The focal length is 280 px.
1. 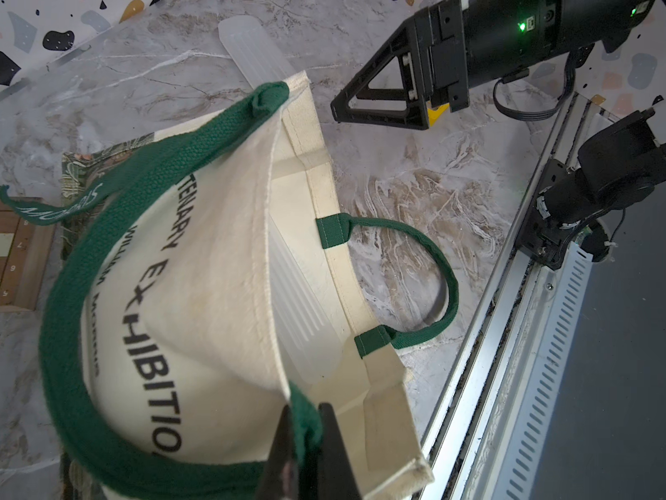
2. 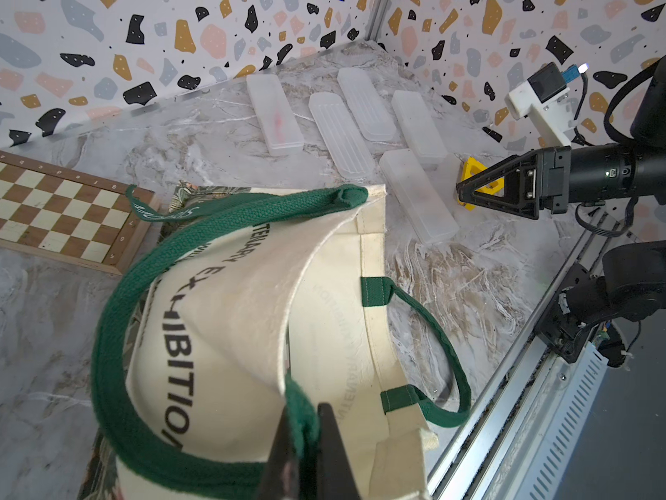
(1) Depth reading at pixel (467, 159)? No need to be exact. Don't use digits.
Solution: twenty-seven inches
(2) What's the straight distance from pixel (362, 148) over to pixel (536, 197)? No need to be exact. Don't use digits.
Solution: fourteen inches
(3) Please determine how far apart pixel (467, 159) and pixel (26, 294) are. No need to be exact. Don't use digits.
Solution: thirty-two inches
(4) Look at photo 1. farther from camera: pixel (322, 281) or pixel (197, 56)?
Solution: pixel (197, 56)
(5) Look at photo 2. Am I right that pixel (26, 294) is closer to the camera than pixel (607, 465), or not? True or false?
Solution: true
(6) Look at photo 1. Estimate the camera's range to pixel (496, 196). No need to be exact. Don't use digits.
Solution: nineteen inches
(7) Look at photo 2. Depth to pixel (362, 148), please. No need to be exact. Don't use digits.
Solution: twenty-three inches
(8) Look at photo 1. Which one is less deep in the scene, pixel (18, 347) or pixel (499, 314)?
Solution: pixel (18, 347)
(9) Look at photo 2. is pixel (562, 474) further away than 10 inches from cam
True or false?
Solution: true
